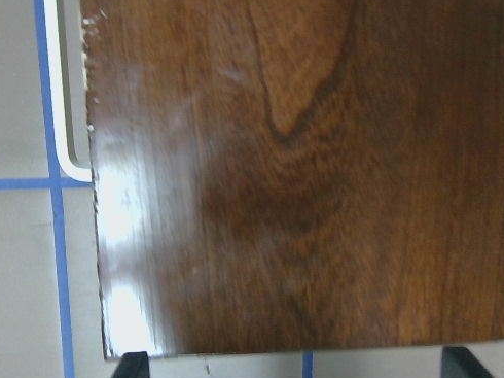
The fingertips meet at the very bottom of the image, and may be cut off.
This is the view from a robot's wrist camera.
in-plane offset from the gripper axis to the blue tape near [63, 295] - left by 0.202 meters / down by 0.081 meters
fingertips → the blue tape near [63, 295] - 0.369 meters
